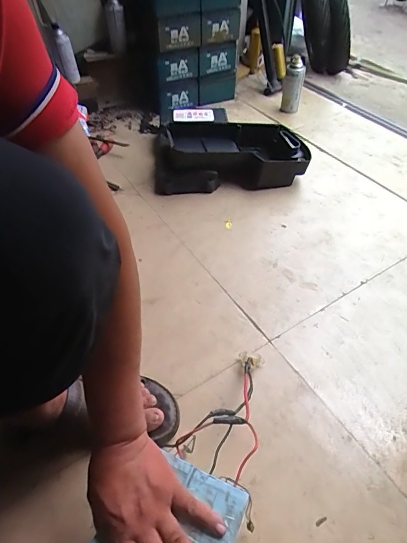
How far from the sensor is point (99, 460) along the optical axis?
1.449ft

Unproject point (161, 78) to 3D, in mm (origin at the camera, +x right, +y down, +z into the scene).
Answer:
(-146, -667, 1288)

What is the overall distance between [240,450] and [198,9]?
4.181ft

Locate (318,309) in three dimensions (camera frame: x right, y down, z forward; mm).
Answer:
(237, 79, 768)

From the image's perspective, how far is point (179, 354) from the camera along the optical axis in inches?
28.14

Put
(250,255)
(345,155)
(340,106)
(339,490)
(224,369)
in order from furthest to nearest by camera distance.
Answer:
(340,106) → (345,155) → (250,255) → (224,369) → (339,490)

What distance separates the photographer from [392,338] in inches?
28.67

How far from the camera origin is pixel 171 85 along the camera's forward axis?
131.1 centimetres

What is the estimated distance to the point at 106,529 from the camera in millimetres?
410

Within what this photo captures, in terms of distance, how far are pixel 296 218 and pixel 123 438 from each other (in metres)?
0.720

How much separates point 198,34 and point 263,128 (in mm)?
413

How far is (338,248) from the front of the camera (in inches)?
34.58

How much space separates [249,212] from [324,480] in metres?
0.641

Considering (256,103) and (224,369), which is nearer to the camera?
(224,369)

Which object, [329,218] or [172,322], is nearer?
[172,322]

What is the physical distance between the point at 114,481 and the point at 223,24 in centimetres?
137.3

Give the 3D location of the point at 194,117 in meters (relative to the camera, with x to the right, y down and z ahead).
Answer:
(-0.029, -0.483, 1.162)

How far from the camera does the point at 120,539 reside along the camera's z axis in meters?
0.401

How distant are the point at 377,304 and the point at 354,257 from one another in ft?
0.425

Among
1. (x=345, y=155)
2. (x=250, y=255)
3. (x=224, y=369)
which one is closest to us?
(x=224, y=369)

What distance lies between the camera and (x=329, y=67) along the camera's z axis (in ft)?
5.628

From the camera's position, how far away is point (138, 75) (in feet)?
4.293
